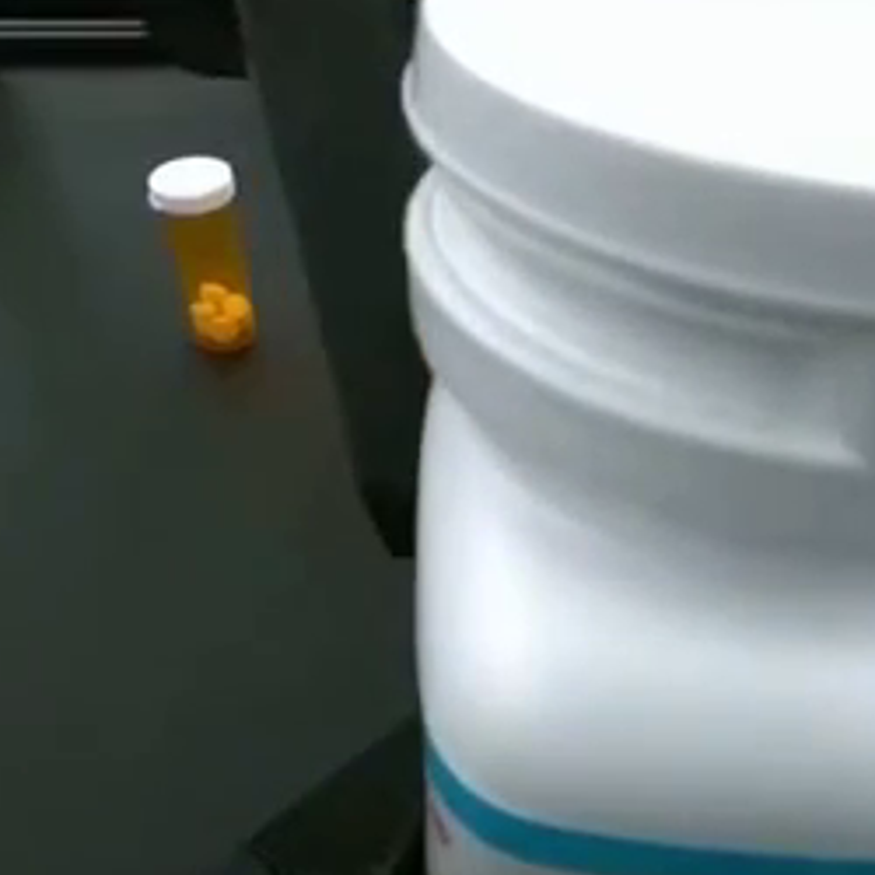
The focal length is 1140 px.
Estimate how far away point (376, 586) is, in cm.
32.2
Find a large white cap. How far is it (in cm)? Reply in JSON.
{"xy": [831, 110], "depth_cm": 4.7}
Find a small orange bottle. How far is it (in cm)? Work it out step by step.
Location: (194, 180)
Edge pixels: (186, 157), (215, 351)
Size in the image = sqrt((215 - 186)**2 + (351 - 157)**2) = 196 px
Physical size ~ 6.4 cm
Depth = focal length * physical size / size in the image = 1140 * 6.4 / 196 = 37.2 cm
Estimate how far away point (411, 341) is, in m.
0.082
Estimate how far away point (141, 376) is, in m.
0.389
